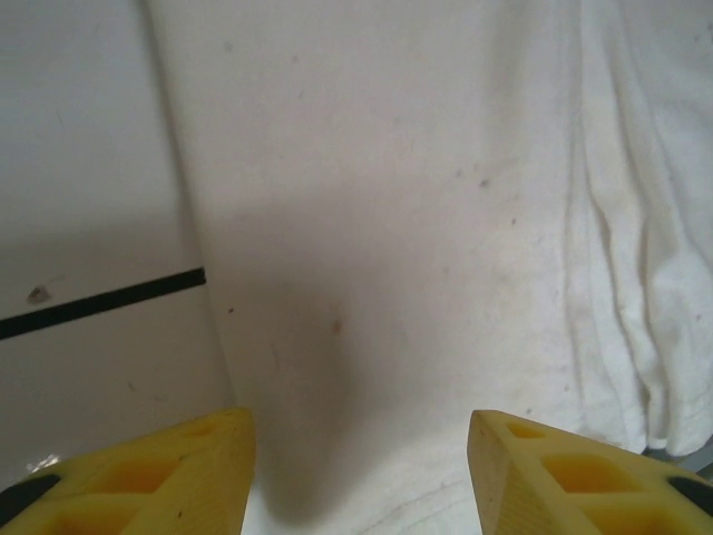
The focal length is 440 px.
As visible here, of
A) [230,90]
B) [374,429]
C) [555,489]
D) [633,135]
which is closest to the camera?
[555,489]

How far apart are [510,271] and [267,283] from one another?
0.240 ft

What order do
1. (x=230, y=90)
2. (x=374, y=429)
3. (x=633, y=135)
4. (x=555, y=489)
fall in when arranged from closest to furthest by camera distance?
(x=555, y=489) < (x=230, y=90) < (x=374, y=429) < (x=633, y=135)

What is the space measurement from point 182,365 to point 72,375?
0.072 feet

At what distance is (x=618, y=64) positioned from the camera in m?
0.140

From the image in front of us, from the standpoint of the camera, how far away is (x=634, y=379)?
15.9 cm

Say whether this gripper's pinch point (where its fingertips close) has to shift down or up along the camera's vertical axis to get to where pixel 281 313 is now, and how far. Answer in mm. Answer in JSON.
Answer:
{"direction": "up", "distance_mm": 24}

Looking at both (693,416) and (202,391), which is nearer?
(202,391)

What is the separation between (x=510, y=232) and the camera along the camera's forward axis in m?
0.131

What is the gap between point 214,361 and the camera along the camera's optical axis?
104 mm

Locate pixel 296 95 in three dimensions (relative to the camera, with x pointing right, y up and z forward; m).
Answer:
(-0.014, 0.041, 0.104)

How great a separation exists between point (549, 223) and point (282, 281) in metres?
0.085

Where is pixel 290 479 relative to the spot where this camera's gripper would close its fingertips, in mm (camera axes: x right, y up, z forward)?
(-18, -20, 20)

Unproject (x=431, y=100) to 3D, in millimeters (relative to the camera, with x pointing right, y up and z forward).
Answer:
(21, 45, 117)

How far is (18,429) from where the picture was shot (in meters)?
0.091

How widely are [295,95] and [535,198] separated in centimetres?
7.7

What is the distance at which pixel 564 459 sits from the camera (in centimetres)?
7.1

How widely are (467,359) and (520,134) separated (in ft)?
0.223

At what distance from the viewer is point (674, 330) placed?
0.538 feet

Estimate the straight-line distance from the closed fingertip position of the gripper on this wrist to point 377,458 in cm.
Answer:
3.4

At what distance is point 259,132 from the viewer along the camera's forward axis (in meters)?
0.102

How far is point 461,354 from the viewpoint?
5.09 inches

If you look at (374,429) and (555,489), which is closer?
(555,489)

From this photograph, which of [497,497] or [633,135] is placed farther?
[633,135]

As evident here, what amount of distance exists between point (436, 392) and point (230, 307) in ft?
0.210

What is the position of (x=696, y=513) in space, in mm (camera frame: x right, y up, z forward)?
(44, -31, 56)

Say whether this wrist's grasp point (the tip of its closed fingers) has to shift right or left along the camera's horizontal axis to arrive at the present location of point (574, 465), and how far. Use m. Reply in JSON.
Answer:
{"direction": "right", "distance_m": 0.035}
